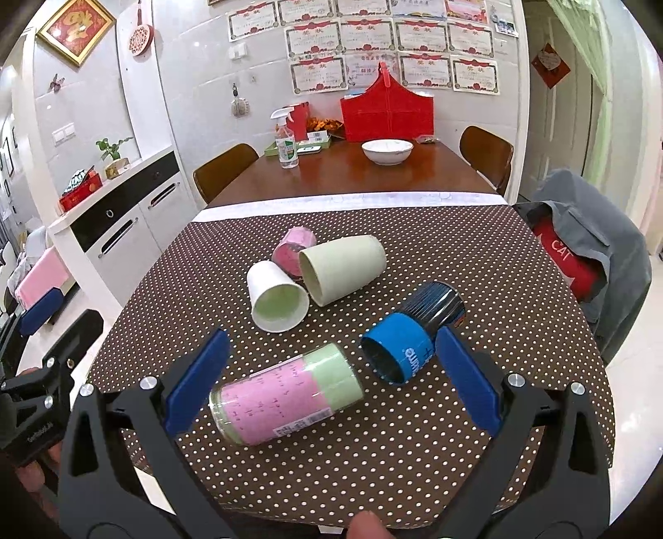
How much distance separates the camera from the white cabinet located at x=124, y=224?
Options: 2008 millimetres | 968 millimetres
968 millimetres
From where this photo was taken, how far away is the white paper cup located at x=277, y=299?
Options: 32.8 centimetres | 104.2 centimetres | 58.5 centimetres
32.8 centimetres
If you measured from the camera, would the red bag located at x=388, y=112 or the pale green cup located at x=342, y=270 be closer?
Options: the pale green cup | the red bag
the pale green cup
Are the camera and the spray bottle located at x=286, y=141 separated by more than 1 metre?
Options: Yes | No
No
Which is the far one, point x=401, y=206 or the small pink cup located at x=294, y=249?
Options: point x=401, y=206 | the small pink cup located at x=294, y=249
point x=401, y=206
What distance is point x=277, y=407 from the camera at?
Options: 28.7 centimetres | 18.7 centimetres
18.7 centimetres
